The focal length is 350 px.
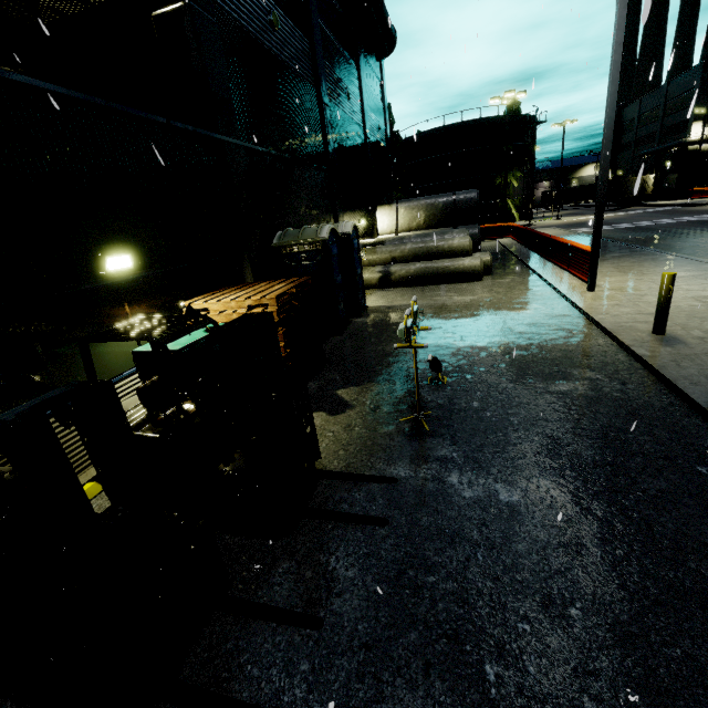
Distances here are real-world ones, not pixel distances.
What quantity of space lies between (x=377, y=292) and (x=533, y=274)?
20.9ft

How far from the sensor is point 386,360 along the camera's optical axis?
791 centimetres

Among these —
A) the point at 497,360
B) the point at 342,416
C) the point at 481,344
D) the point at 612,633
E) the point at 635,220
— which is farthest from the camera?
the point at 635,220

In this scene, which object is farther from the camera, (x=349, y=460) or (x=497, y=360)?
(x=497, y=360)

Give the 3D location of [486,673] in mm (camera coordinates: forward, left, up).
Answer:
(2424, -905, -2185)

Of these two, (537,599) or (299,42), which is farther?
(299,42)

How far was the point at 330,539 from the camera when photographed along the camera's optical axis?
142 inches

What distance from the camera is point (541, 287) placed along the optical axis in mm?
12367

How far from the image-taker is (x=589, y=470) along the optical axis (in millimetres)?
4039

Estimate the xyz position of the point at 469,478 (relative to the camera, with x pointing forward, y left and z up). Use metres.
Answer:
(4.16, -1.36, -1.46)

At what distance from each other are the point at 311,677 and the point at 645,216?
44.2m

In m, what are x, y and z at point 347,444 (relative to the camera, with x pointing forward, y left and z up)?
(5.12, 0.09, -1.30)

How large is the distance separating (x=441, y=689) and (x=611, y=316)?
856cm

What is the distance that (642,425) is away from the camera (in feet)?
15.3

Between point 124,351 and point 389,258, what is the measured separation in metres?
11.9

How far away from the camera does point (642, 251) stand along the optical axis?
50.5 feet

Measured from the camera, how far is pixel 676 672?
2.30 meters

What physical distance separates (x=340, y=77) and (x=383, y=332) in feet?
48.9

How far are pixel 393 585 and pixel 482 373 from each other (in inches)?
177

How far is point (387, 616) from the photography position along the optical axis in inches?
112

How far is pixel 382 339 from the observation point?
30.5 ft

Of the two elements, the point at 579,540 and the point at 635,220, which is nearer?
the point at 579,540

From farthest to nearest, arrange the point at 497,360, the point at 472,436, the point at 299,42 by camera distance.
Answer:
1. the point at 299,42
2. the point at 497,360
3. the point at 472,436
